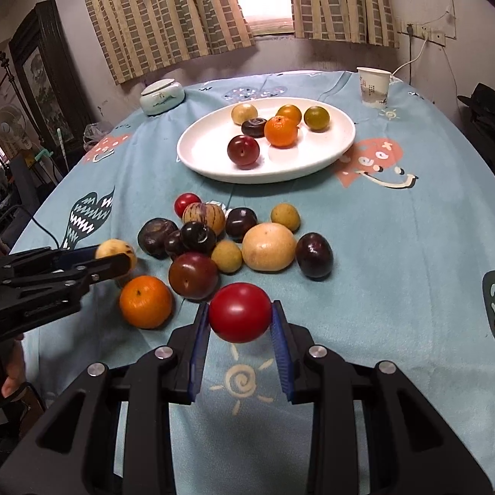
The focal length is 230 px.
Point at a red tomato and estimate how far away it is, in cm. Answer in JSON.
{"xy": [240, 312], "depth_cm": 10.5}
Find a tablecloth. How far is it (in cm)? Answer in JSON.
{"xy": [416, 267], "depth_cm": 16.1}
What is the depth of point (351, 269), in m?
0.18
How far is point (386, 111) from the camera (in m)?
0.33
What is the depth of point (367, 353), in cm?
13.6
